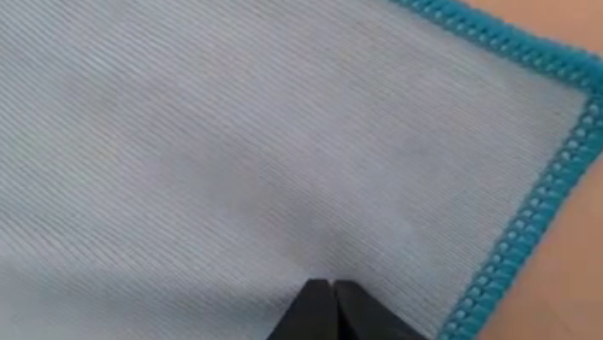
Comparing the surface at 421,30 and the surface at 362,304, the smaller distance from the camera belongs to the surface at 362,304.
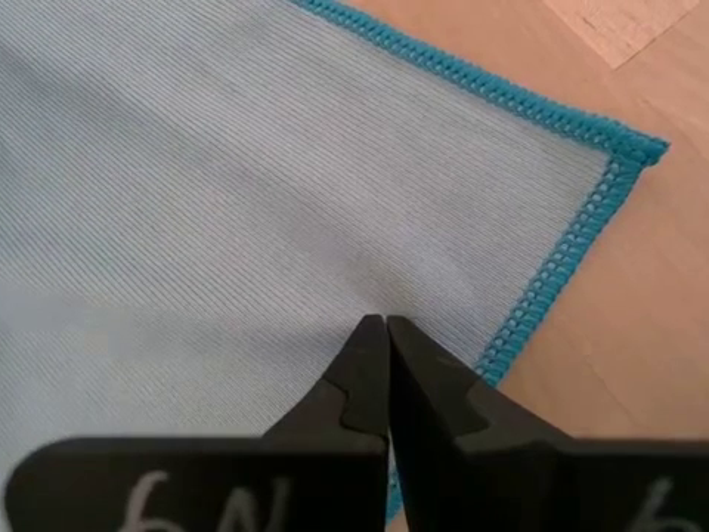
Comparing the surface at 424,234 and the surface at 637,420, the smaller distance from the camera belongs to the surface at 637,420.
